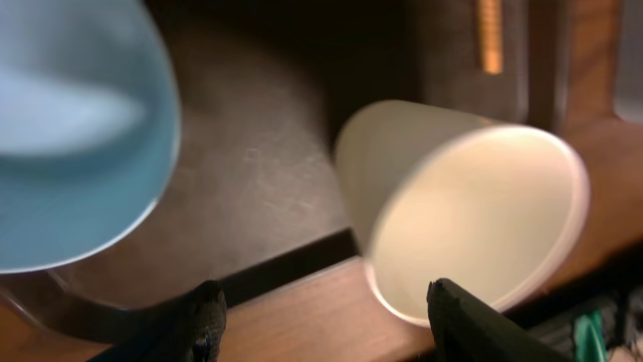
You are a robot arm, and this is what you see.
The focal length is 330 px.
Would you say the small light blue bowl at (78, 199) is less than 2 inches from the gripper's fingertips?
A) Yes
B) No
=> B)
